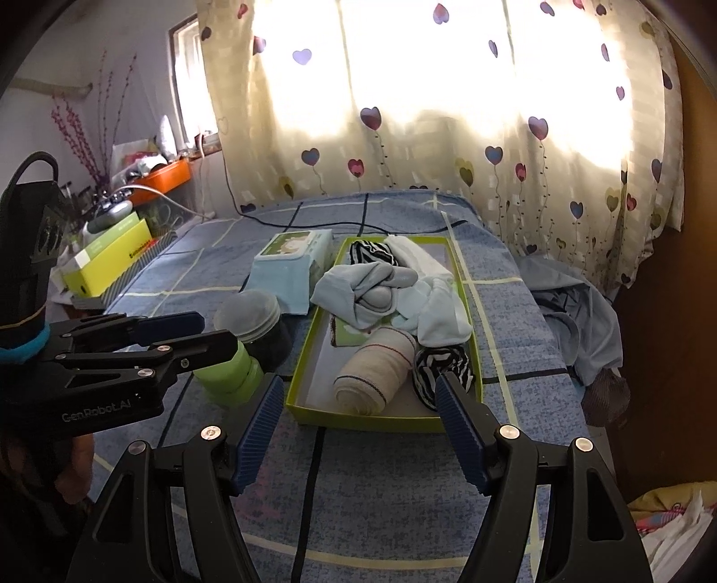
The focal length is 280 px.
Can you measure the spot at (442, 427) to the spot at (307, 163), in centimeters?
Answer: The spot at (442, 427) and the spot at (307, 163) are 65.7 cm apart.
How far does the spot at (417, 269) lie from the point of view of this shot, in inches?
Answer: The estimated depth of the spot at (417, 269) from the camera is 10.8 in.
